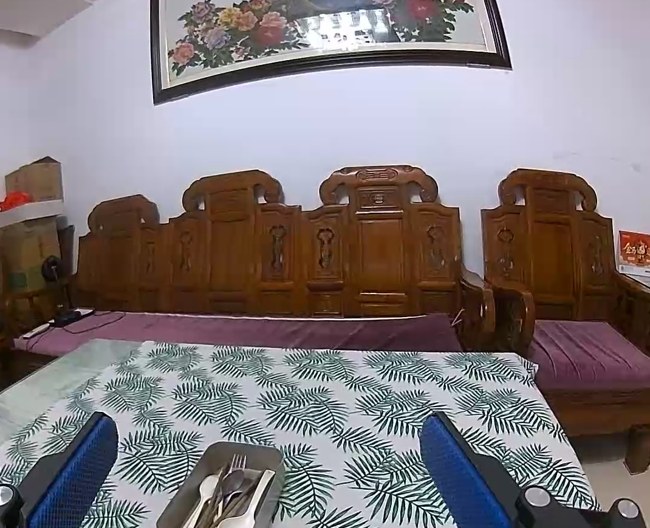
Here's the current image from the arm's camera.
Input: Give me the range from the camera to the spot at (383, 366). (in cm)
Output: Close to 89.0 centimetres.
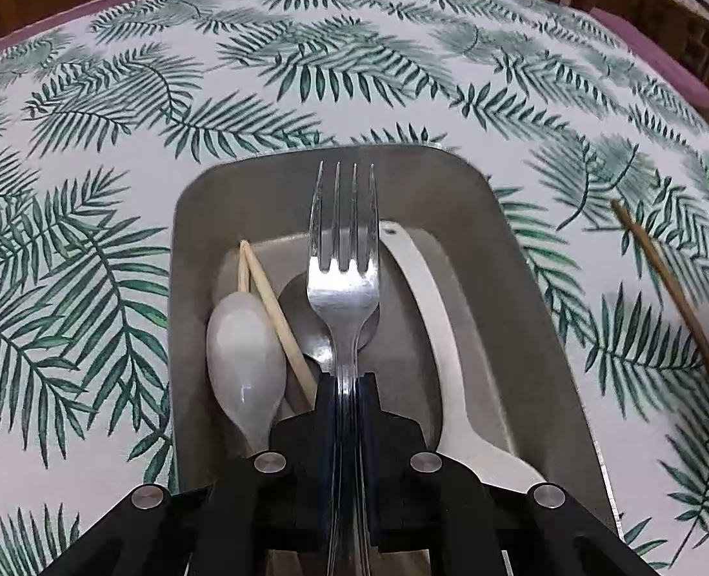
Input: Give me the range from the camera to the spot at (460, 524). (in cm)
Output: Close to 6.0 centimetres.
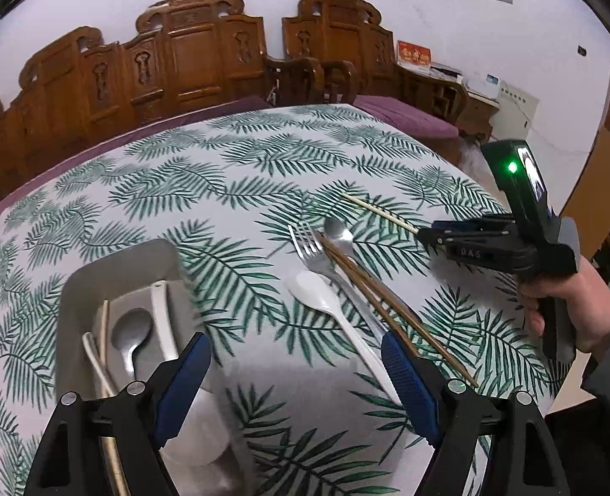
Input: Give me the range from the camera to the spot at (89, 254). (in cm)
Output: Close to 25.0 centimetres.
